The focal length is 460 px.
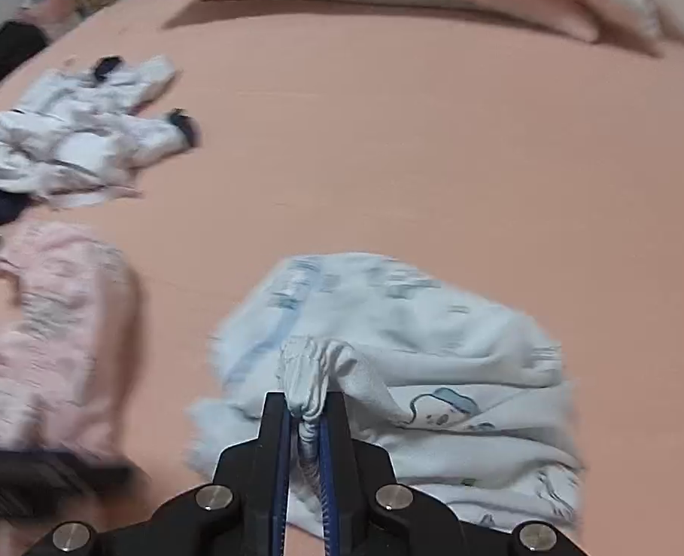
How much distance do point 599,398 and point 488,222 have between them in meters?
0.171

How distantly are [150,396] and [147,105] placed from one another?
0.470 metres

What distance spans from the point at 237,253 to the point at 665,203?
403 mm

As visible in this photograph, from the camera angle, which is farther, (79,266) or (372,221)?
(372,221)

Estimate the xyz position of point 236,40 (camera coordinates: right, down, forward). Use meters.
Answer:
(-0.174, -0.407, 0.706)

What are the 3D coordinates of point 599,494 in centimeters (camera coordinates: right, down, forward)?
(15.7, 12.9, 22.7)

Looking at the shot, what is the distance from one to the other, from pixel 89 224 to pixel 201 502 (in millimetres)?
462

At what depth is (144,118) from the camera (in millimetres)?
583

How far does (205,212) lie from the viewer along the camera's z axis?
1.415 ft

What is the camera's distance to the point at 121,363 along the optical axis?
0.334 metres

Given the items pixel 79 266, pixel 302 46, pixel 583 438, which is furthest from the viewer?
pixel 302 46

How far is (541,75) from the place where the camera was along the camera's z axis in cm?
51.6

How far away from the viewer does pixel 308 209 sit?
1.353ft

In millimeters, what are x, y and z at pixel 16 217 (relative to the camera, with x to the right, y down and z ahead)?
(-392, -75, 459)

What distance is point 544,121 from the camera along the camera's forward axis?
1.490 ft

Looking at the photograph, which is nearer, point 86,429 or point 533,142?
point 86,429

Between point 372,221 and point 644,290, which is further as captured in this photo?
point 372,221

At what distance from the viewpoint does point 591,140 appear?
0.427 meters

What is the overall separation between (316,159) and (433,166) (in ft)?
0.384

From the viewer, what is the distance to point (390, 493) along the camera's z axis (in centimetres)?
8.1

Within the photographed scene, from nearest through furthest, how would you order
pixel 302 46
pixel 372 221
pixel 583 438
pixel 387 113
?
pixel 583 438 → pixel 372 221 → pixel 387 113 → pixel 302 46

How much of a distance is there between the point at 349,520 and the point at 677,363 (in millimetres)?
309

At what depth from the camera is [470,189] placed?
40.1 cm
